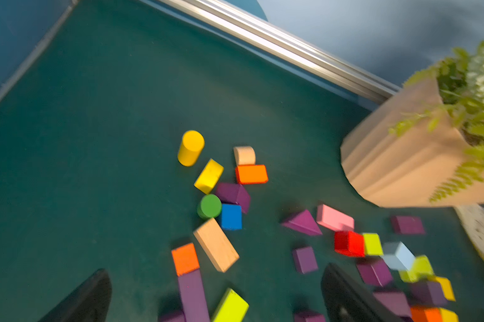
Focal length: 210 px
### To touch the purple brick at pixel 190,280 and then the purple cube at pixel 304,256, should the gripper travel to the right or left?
right

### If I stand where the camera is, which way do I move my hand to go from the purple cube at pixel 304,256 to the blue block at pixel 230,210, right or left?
left

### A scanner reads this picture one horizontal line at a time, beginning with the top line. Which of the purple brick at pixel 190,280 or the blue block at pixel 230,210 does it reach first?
the blue block

